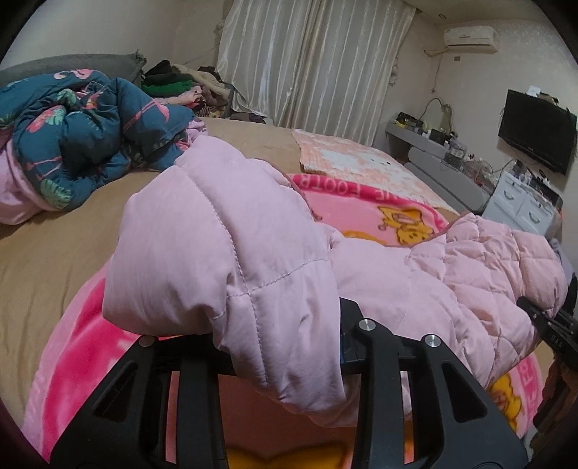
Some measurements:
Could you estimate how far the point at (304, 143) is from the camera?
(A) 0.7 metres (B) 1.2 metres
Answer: (B) 1.2 metres
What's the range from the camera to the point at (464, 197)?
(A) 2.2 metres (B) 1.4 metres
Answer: (B) 1.4 metres
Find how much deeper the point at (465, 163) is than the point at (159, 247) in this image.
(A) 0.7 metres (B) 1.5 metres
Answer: (B) 1.5 metres
